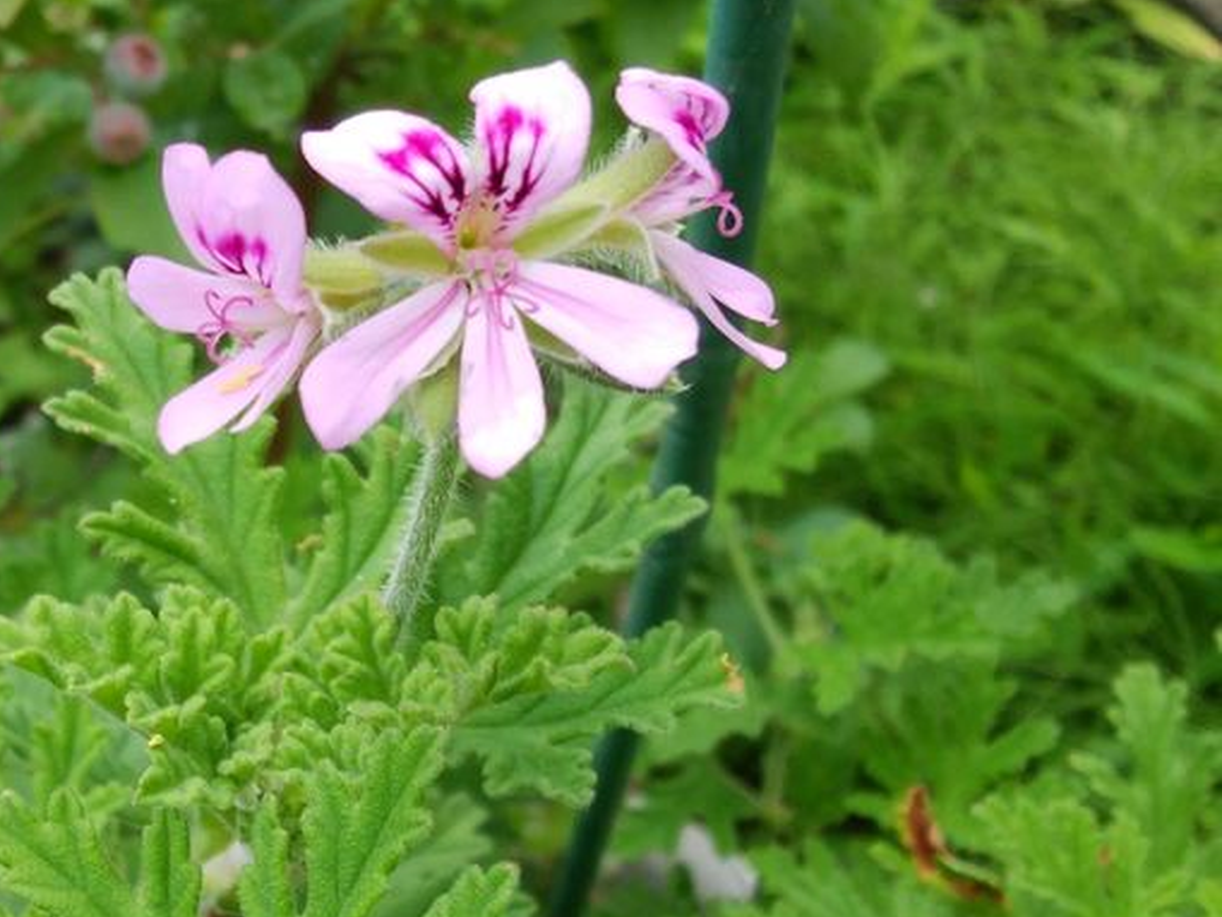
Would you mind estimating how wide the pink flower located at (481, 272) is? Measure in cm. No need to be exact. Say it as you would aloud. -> four centimetres
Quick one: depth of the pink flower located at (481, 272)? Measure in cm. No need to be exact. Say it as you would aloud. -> thirty-four centimetres
